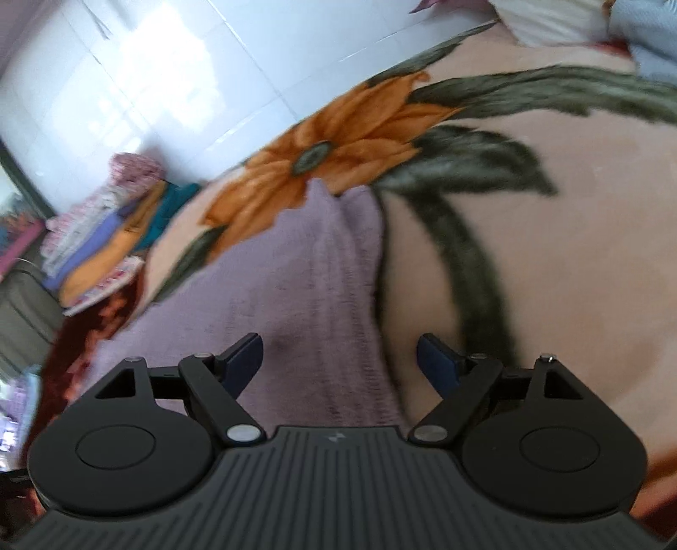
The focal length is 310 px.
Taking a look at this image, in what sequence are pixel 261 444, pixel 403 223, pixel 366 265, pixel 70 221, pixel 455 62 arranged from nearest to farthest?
pixel 261 444 < pixel 366 265 < pixel 403 223 < pixel 455 62 < pixel 70 221

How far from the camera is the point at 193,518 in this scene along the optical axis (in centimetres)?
3.2

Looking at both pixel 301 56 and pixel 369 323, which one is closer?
pixel 369 323

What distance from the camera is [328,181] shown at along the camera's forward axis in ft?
1.358

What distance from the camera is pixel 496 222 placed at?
0.548 ft

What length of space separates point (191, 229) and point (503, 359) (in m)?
0.623

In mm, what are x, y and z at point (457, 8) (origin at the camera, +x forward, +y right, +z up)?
(571, 309, 665)

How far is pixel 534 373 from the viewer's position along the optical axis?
0.249 feet

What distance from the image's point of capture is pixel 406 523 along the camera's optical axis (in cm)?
3.4

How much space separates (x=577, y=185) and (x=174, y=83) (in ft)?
2.833

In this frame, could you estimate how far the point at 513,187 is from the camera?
0.177m

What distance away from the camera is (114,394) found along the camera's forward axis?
0.068 metres

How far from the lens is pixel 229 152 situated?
31.17 inches

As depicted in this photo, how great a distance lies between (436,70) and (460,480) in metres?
0.582

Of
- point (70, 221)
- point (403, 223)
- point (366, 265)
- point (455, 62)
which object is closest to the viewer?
point (366, 265)

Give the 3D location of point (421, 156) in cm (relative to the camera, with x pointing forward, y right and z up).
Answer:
(28.3, 7.9, 10.4)

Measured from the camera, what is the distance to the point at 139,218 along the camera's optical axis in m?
0.647

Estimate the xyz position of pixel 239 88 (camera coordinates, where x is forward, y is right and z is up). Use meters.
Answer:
(0.681, -0.249, 0.447)

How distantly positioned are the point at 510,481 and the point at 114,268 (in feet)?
2.785

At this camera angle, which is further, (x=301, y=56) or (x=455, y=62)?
(x=301, y=56)

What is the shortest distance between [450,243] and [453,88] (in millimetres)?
362

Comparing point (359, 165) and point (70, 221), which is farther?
point (70, 221)

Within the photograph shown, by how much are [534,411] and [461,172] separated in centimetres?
19.7
